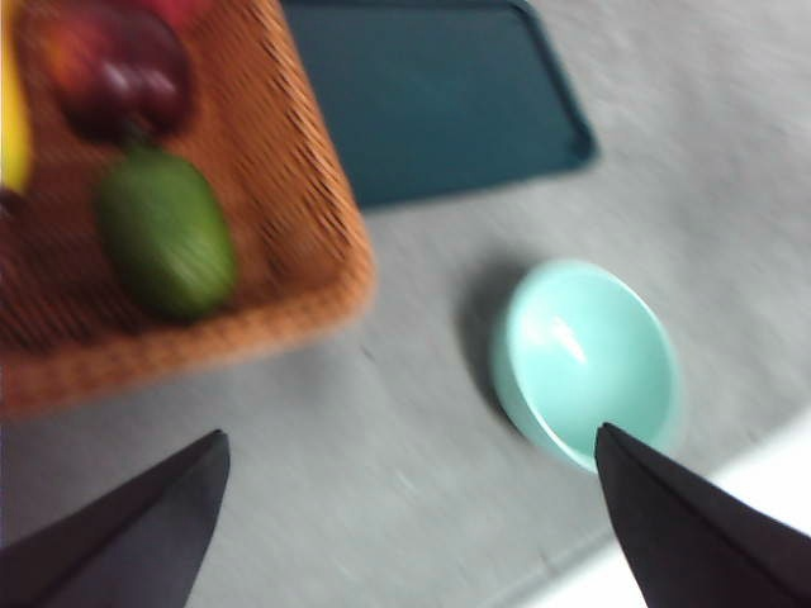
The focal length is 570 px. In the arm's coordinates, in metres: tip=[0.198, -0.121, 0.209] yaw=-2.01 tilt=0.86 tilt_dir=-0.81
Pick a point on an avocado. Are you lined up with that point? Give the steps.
Avocado: at (169, 231)
Where the gripper would land if lowered straight down: (265, 514)
Gap right in the image ≈ -0.063 m
Gap up in the image ≈ 0.106 m
Image right, in the arm's axes = (cos(yaw), sin(yaw)) = (cos(-2.01), sin(-2.01)) = (-0.425, -0.905)
Image up, in the arm's axes = (-sin(yaw), cos(yaw)) = (0.905, -0.425)
Move = gap right × image right + gap up × image up = -0.063 × (-0.425, -0.905) + 0.106 × (0.905, -0.425) = (0.123, 0.012) m
Target = tip + move = (0.198, -0.121) + (0.123, 0.012) = (0.321, -0.109) m
Length of the move = √(0.123² + 0.012²) = 0.124 m
Lined up (within 0.02 m)? 0.124 ≥ 0.02, so no
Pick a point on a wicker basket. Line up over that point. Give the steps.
Wicker basket: at (306, 190)
Where the gripper would land if lowered straight down: (265, 514)
Gap right in the image ≈ -0.005 m (as if seen from straight overhead; perspective puts the point's pixel right of the landing spot)
Gap up in the image ≈ 0.154 m
Image right, in the arm's axes = (cos(yaw), sin(yaw)) = (cos(-2.01), sin(-2.01)) = (-0.425, -0.905)
Image up, in the arm's axes = (-sin(yaw), cos(yaw)) = (0.905, -0.425)
Move = gap right × image right + gap up × image up = -0.005 × (-0.425, -0.905) + 0.154 × (0.905, -0.425) = (0.141, -0.061) m
Target = tip + move = (0.198, -0.121) + (0.141, -0.061) = (0.339, -0.182) m
Length of the move = √(0.141² + (-0.061)²) = 0.154 m
Already lined up (within 0.02 m)? 0.154 ≥ 0.02, so no
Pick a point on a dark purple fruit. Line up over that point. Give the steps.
Dark purple fruit: at (121, 82)
Where the gripper would land if lowered straight down: (265, 514)
Gap right in the image ≈ -0.095 m
Gap up in the image ≈ 0.175 m
Image right, in the arm's axes = (cos(yaw), sin(yaw)) = (cos(-2.01), sin(-2.01)) = (-0.425, -0.905)
Image up, in the arm's axes = (-sin(yaw), cos(yaw)) = (0.905, -0.425)
Move = gap right × image right + gap up × image up = -0.095 × (-0.425, -0.905) + 0.175 × (0.905, -0.425) = (0.199, 0.012) m
Target = tip + move = (0.198, -0.121) + (0.199, 0.012) = (0.397, -0.109) m
Length of the move = √(0.199² + 0.012²) = 0.199 m
Already lined up (within 0.02 m)? 0.199 ≥ 0.02, so no
